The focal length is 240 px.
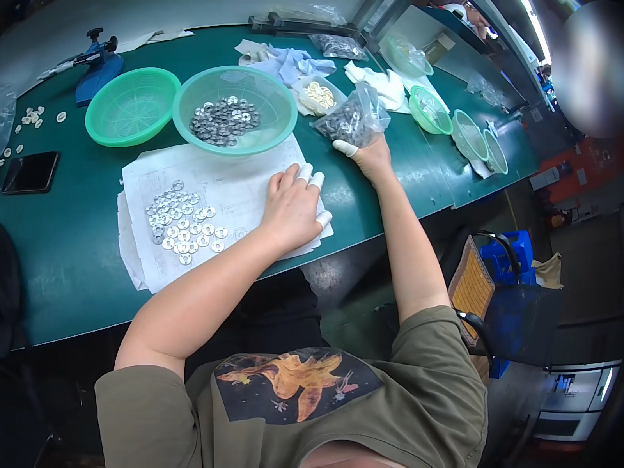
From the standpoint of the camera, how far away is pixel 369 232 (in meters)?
0.413

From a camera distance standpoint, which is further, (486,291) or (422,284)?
(486,291)

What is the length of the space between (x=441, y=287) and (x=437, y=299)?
0.95 inches

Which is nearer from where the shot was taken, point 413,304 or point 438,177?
point 413,304

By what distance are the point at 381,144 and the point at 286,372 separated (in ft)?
1.315

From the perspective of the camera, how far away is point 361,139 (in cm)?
40.0

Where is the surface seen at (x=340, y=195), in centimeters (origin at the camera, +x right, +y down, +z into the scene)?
(5.0, -6.7, 41.4)

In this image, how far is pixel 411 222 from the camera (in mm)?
371

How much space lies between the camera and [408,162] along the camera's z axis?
1.654 ft

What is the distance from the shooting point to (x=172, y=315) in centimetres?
21.7

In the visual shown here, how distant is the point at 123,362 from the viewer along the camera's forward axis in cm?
17.1

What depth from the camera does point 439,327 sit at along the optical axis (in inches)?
10.90

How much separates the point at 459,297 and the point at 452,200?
0.606 meters

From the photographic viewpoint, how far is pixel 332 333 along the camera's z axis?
112.9 centimetres

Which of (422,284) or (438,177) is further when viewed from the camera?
(438,177)

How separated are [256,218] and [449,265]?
943 mm

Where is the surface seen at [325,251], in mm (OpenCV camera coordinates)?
(21, 28, 375)

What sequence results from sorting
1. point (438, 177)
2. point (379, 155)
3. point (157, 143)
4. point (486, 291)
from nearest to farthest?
1. point (157, 143)
2. point (379, 155)
3. point (438, 177)
4. point (486, 291)

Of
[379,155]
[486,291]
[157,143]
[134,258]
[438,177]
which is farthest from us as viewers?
[486,291]

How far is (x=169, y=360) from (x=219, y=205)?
220 millimetres

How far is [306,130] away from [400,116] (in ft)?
0.946

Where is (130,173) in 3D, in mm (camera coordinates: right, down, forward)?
(-266, -93, 275)

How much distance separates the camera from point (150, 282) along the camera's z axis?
26.3 centimetres
